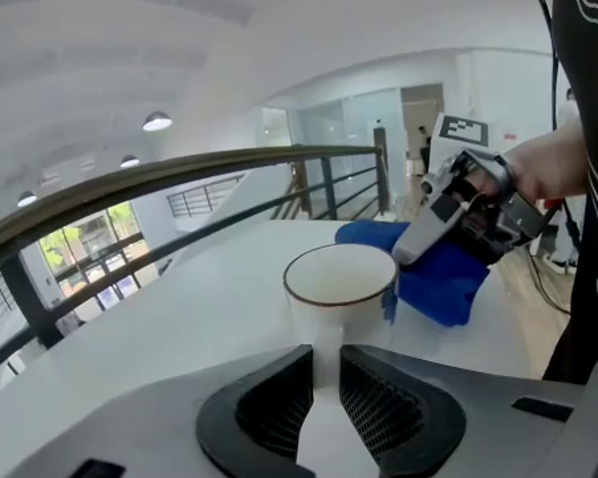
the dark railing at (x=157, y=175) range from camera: 525 mm
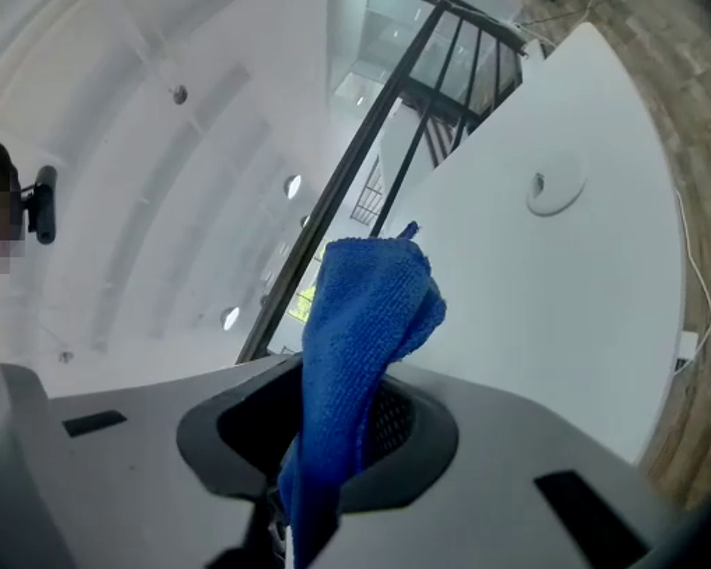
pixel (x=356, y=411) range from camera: 81 mm
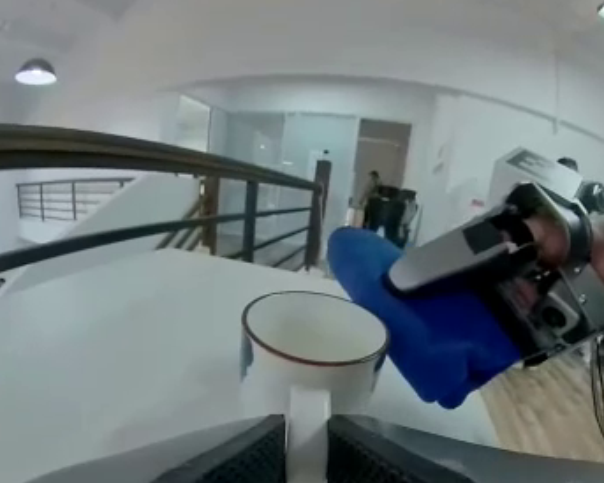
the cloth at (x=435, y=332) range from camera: 135 mm
